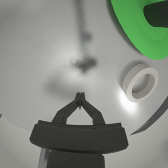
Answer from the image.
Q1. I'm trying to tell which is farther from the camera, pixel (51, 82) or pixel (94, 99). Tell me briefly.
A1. Pixel (94, 99), it's more distant.

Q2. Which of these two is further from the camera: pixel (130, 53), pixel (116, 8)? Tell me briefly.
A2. Pixel (130, 53) is further away.

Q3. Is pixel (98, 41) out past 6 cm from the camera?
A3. yes

